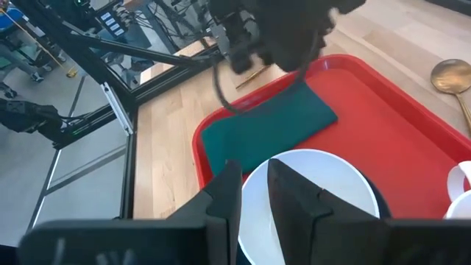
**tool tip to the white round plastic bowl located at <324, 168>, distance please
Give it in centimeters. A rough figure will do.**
approximately 21 cm

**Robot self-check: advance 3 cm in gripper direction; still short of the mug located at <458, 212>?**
yep

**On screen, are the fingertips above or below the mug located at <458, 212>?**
above

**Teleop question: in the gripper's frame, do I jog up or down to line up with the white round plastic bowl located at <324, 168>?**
down

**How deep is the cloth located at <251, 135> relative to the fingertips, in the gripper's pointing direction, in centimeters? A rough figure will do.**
approximately 32 cm

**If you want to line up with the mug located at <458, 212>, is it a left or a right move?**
right

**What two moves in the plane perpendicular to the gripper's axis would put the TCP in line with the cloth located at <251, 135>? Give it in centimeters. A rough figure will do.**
right 2 cm, then down 11 cm

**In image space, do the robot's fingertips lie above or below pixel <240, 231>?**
above

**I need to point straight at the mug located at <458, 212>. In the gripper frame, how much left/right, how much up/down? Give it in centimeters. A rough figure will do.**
right 17 cm, then down 7 cm

